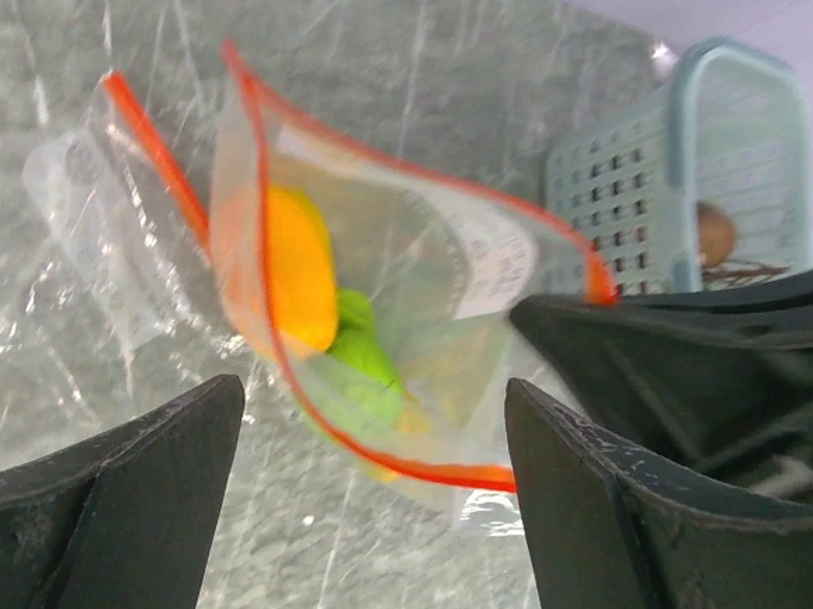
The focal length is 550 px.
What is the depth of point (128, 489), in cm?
8.9
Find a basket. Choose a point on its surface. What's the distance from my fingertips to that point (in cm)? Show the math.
Where the fingertips would meet: at (399, 393), depth ≈ 14.9 cm
Basket: at (733, 152), depth ≈ 54.0 cm
Forward = object depth - fingertip depth = 54.0 - 14.9 = 39.1 cm
Right of the fingertips ≈ 33.5 cm
Down from the fingertips ≈ -18.9 cm
Straight-line distance = √(forward² + right² + down²) = √(39.1² + 33.5² + (-18.9)²) = 54.8 cm
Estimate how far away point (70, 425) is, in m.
0.34
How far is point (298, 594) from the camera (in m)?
0.41
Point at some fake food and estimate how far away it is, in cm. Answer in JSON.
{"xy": [305, 271], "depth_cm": 31.6}
